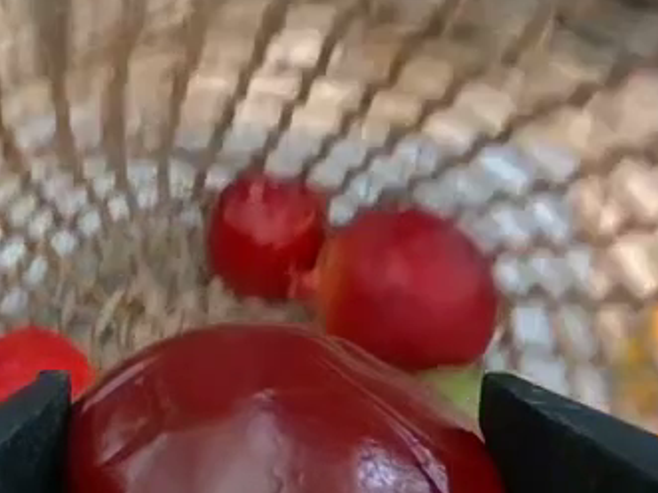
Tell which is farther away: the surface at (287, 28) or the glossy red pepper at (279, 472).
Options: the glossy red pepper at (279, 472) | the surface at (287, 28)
the surface at (287, 28)
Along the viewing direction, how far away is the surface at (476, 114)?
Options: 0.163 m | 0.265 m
0.265 m
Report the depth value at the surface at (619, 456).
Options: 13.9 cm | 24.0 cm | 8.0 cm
8.0 cm
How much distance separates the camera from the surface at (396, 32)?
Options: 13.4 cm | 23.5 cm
23.5 cm
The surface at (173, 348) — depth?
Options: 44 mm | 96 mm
96 mm
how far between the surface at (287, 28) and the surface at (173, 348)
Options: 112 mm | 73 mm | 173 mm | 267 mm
173 mm
